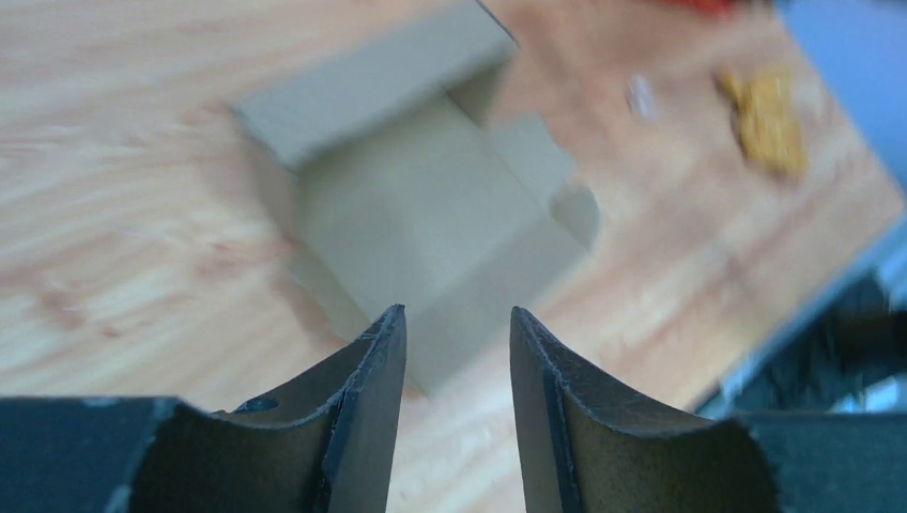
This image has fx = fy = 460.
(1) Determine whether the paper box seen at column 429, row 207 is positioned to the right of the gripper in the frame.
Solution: no
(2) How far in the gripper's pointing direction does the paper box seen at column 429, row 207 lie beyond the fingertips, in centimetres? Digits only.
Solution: 17
